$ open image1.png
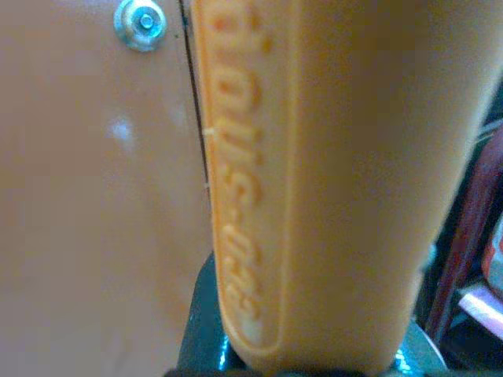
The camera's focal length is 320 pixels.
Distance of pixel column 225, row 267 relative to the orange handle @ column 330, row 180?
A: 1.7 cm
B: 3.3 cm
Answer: B
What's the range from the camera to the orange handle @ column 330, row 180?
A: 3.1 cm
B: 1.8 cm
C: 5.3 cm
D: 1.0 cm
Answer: C
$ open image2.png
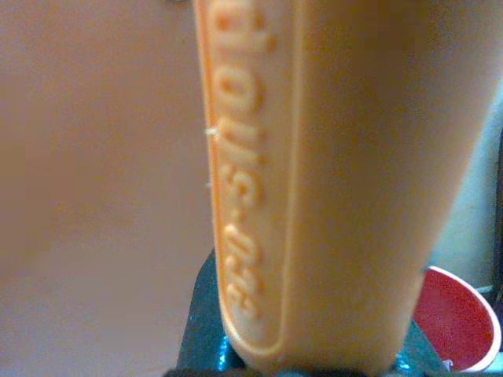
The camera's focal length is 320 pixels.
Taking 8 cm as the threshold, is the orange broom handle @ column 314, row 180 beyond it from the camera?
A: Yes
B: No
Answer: B
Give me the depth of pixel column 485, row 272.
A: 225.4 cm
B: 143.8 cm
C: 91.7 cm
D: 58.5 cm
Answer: C
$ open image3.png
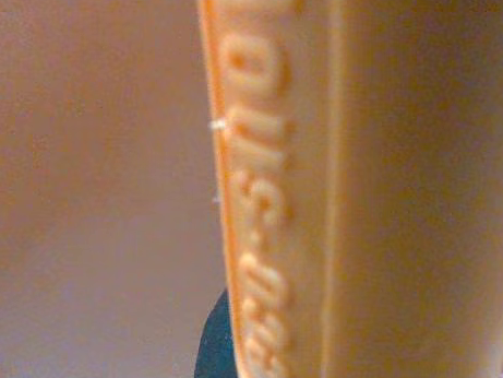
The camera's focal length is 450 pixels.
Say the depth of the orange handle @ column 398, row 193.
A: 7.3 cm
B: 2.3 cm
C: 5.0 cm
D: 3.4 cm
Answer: C
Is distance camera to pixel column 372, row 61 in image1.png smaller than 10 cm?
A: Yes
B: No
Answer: A
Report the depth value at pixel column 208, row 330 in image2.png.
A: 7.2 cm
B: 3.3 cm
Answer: A
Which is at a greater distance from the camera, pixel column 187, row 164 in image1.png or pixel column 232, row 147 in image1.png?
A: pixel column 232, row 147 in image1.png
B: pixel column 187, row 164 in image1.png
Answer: B
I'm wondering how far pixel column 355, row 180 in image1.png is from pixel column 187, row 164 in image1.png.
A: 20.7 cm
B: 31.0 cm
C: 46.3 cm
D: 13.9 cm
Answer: C
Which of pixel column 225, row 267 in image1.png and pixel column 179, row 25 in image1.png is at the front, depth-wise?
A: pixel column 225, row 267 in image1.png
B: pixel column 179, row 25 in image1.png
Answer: A
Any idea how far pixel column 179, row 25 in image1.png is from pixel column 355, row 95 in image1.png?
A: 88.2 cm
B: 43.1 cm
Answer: B
